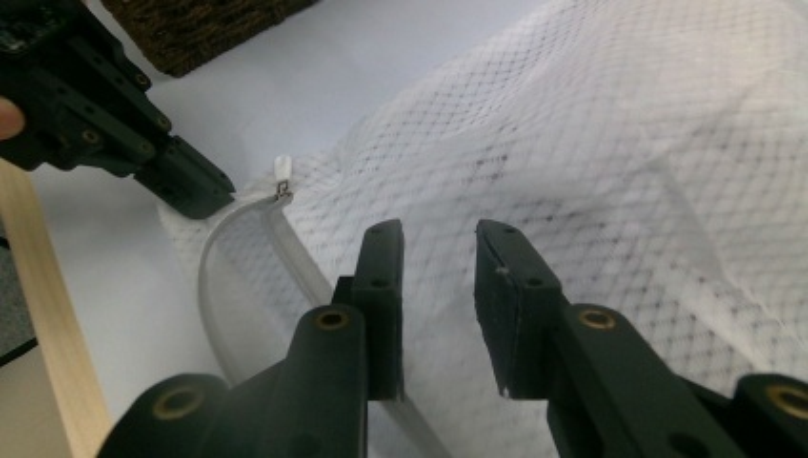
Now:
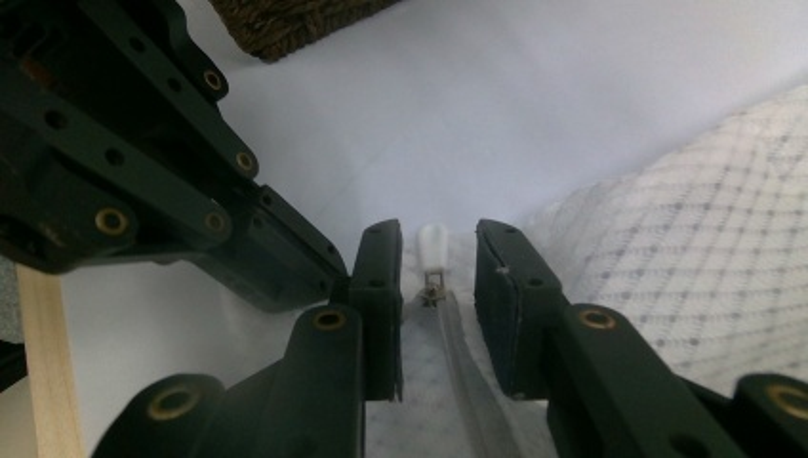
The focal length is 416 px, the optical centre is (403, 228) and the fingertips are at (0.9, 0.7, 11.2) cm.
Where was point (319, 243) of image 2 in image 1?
[214, 170]
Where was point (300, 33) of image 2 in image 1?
[196, 56]
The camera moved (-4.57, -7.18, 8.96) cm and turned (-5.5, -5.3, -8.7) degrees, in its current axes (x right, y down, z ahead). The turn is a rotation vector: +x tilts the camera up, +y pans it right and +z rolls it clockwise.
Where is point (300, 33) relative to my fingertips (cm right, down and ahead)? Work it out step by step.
Match in image 1: (196, 56)
Lens distortion: small
Corrected for the turn = (196, 56) rotated by (5.5, 5.3, 8.7) degrees = (264, -12)
Shift in y = -12 − 33 = -45 px
Pixels from centre = -12 − 228 = -240 px
Depth = (focal length × move down − pixels from centre × move ahead) / shift = (416 × (-7.18) − (-240) × 8.96) / (-45) = (-2986.88 − (-2150.4)) / (-45) = -836.48 / (-45) = 18.6 cm
Right of the camera = (x − centre x) × depth / focal length = (300 − 403) × 18.6 / 416 = -4.6 cm
Down from the camera = (y − centre y) × depth / focal length = (33 − 228) × 18.6 / 416 = -8.7 cm
From the fingertips = (right, down, depth) − fingertips = (-4.6, -8.7, 18.6) − (0.9, 0.7, 11.2) = (-5.5, -9.4, 7.4) cm
If I closed now, would that point be between the fingertips? no
